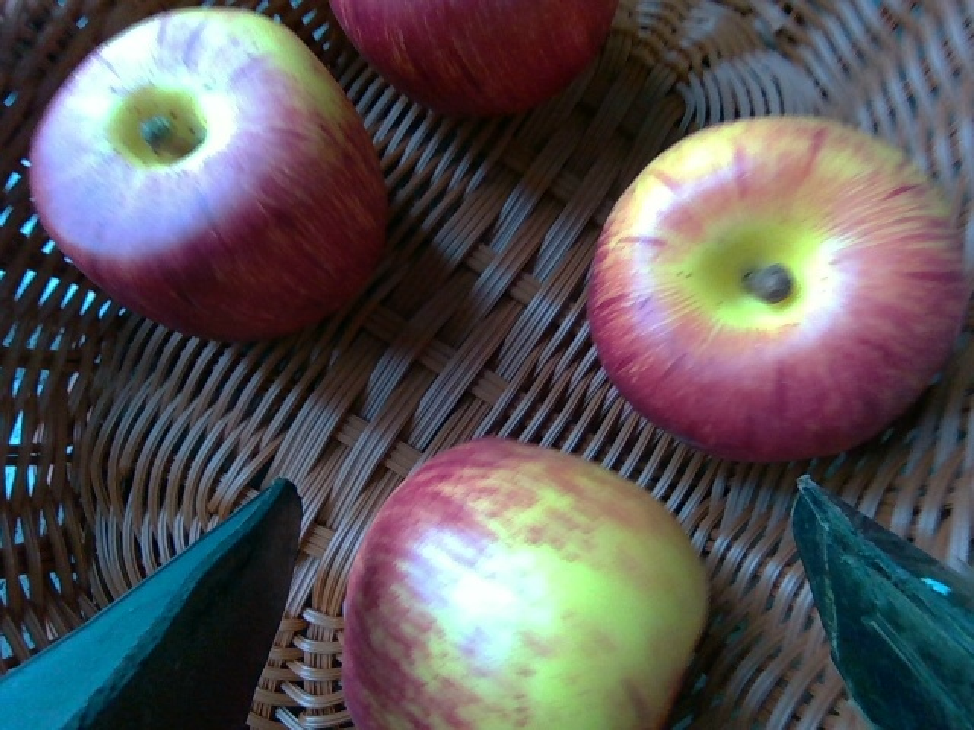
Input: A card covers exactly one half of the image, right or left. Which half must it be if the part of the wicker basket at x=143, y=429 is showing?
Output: Right.
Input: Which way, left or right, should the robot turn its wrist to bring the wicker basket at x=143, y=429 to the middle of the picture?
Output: Left.
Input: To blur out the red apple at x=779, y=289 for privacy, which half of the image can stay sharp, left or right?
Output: Left.
